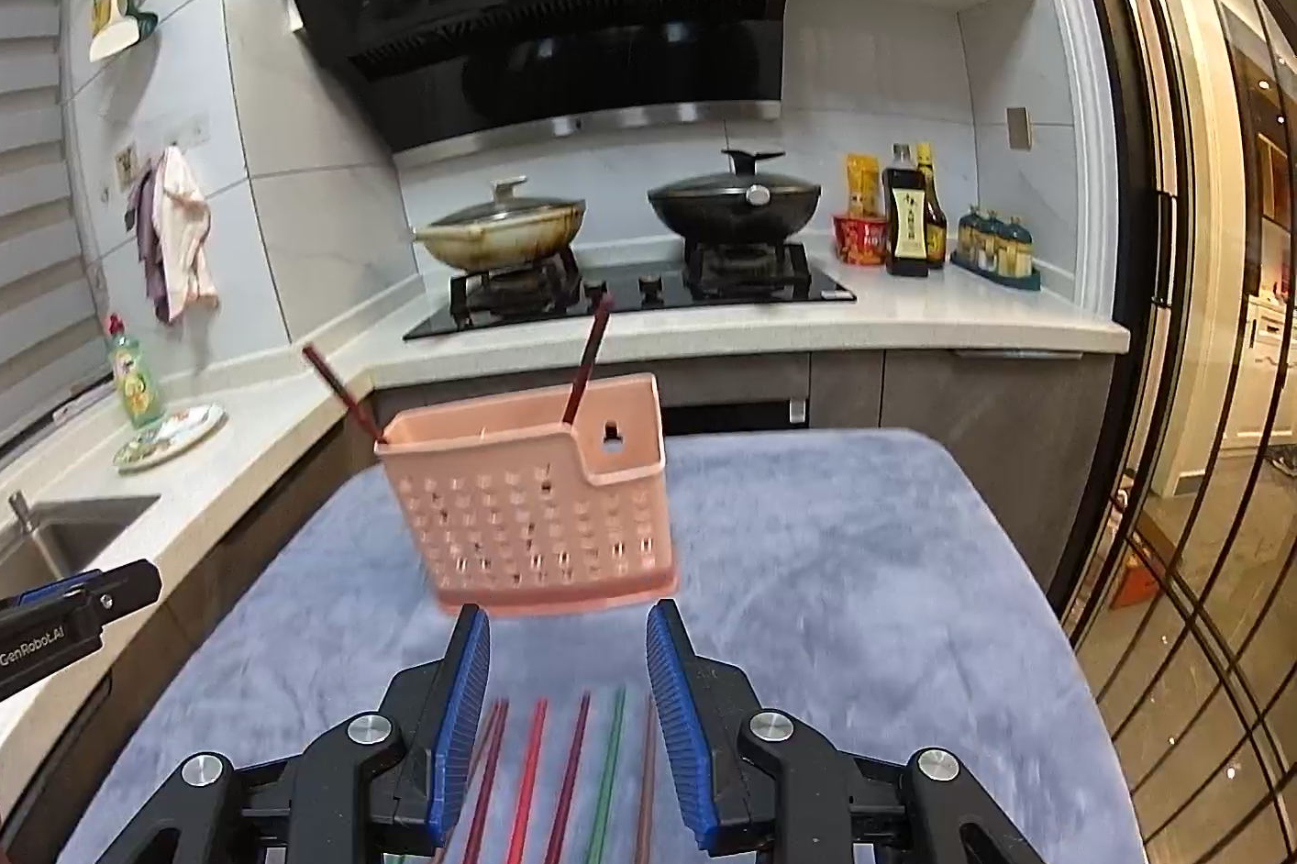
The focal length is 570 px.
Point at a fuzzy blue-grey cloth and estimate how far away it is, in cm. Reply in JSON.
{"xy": [846, 566], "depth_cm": 38.4}
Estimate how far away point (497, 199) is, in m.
0.941
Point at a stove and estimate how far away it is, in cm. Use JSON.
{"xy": [555, 288], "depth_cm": 99.5}
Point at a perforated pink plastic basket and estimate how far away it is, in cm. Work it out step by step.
Position in the image: (529, 512)
Endpoints: (408, 522), (664, 484)
Apparent span = sqrt((664 - 408)^2 + (522 - 484)^2) = 259 px
Real span ≈ 17.7 cm
Depth = focal length * real span / apparent span = 570 * 17.7 / 259 = 39.0 cm
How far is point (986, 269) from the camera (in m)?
0.903
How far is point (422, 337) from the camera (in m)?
0.931
